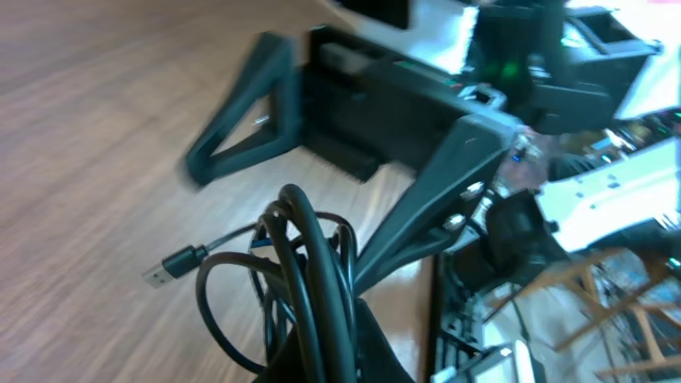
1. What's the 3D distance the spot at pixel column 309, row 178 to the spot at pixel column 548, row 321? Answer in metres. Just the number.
2.142
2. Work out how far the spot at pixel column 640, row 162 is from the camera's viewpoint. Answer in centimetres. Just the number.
32.3
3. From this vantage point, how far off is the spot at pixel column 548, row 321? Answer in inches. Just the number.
79.0
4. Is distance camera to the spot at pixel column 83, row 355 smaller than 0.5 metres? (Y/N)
Y
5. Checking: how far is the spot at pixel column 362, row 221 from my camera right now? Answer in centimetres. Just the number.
46.5
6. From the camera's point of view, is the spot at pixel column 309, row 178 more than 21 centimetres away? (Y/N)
Y
